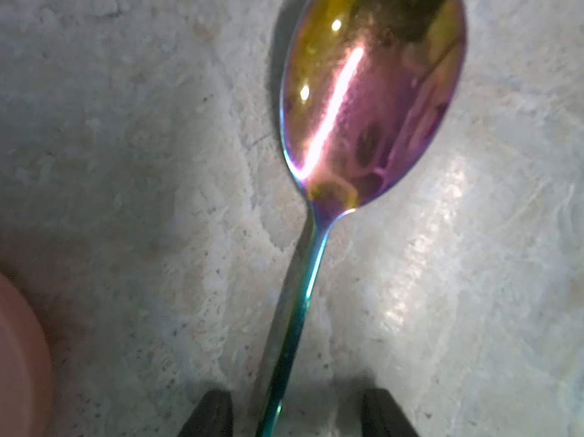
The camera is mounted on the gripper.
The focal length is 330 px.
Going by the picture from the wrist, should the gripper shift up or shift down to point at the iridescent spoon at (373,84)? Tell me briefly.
Go up.
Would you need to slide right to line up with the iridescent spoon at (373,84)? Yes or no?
Yes
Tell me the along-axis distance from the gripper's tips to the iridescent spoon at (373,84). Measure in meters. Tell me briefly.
0.025 metres or so.
